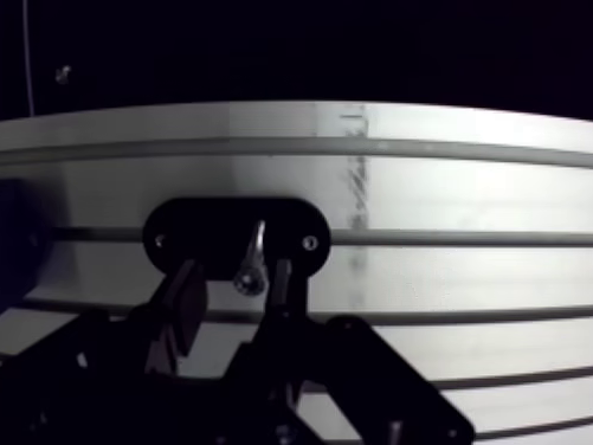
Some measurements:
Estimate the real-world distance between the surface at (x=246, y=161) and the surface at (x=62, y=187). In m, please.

roughly 0.118 m

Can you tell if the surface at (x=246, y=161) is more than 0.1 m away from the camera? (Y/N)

Y

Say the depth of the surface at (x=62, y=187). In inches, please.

roughly 9.9 in

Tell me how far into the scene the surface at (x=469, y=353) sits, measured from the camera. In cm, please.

roughly 26.4 cm

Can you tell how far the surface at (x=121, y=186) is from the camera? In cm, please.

roughly 24.8 cm

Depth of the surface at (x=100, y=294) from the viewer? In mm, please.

roughly 266 mm

